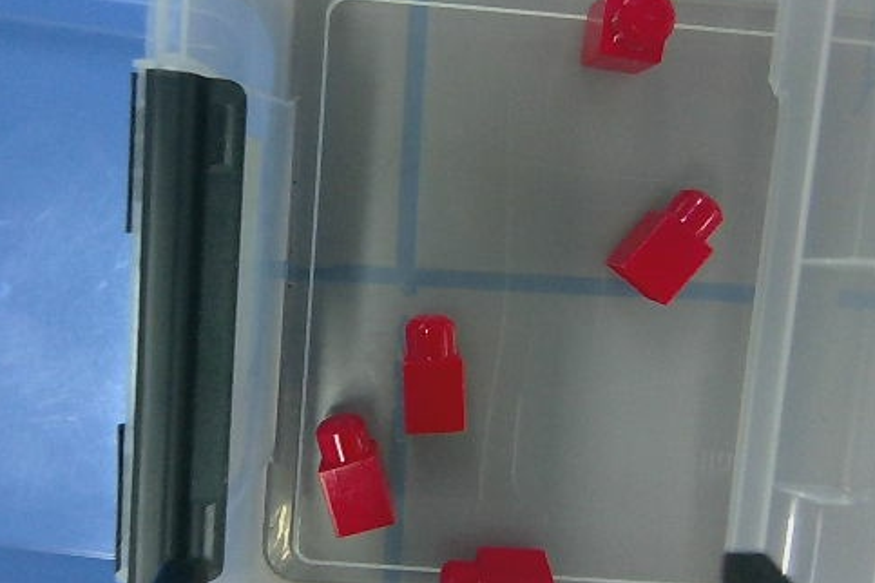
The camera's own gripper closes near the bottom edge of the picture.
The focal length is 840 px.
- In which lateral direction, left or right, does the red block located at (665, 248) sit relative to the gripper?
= right
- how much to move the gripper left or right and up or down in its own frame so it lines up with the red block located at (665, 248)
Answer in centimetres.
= 11.8 right, then 4.0 up
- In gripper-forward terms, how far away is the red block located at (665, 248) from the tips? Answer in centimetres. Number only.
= 25.7
